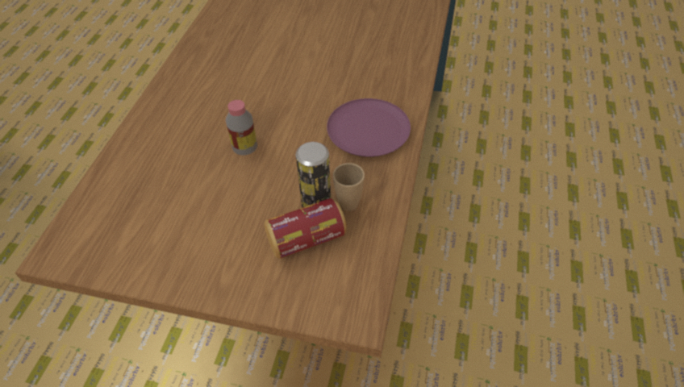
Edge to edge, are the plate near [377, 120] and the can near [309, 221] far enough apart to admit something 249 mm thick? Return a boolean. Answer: false
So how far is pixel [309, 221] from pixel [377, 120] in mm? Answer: 329 mm
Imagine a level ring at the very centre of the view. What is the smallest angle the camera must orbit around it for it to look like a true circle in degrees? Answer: 40 degrees
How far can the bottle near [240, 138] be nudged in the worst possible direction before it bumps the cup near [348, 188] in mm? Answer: 199 mm
